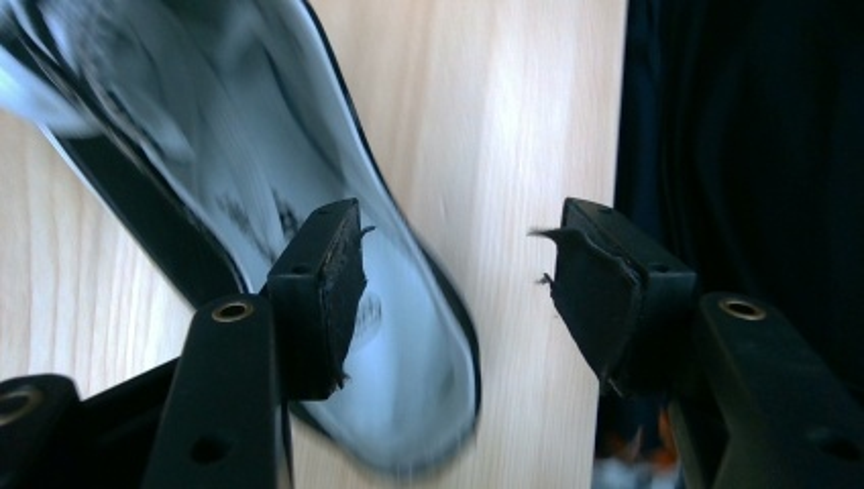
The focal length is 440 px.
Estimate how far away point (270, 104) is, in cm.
17.1
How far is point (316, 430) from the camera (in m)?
0.169
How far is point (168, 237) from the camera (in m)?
0.168
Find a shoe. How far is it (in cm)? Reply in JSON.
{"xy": [184, 94], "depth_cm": 16.8}
